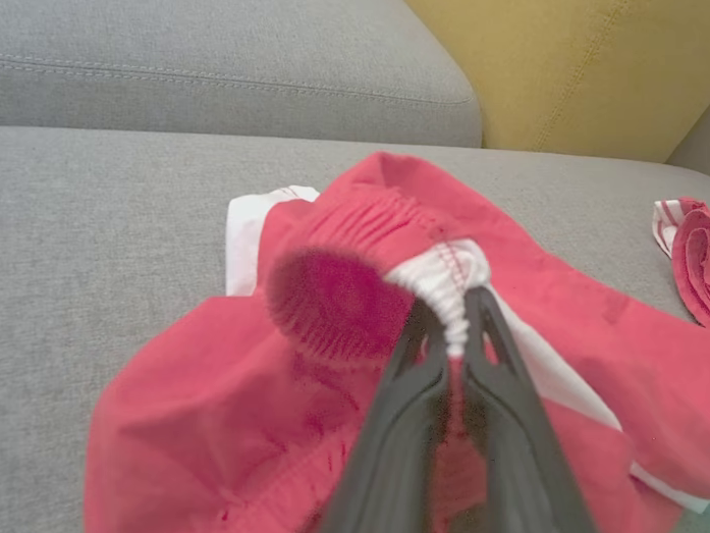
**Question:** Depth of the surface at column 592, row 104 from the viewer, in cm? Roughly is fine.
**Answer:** About 56 cm

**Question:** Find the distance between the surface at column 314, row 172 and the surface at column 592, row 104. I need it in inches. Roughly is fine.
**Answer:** About 16 in

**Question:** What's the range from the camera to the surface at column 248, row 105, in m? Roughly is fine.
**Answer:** About 0.48 m

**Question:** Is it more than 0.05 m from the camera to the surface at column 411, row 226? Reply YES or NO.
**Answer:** YES

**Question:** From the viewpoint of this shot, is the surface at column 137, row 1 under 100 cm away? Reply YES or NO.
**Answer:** YES

